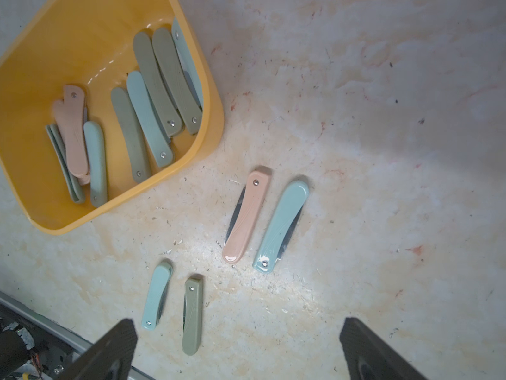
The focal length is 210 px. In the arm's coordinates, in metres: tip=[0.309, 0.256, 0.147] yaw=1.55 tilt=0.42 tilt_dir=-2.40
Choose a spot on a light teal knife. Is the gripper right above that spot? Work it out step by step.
Light teal knife: at (279, 231)
Going straight down, the gripper lands at: (279, 234)
Error right in the picture ≈ 0.001 m
Error up in the picture ≈ 0.003 m
Picture right, in the arm's axes = (cos(yaw), sin(yaw)) = (cos(1.55), sin(1.55)) = (0.021, 1.000)
Picture up, in the arm's axes = (-sin(yaw), cos(yaw)) = (-1.000, 0.021)
Move = error right · picture right + error up · picture up = 0.001 · (0.021, 1.000) + 0.003 · (-1.000, 0.021) = (-0.003, 0.001) m
Goal = tip + move = (0.309, 0.256) + (-0.003, 0.001) = (0.306, 0.257) m
Distance to move = √((-0.003)² + 0.001²) = 0.003 m
Lined up (within 0.02 m)? 0.003 < 0.02, so yes
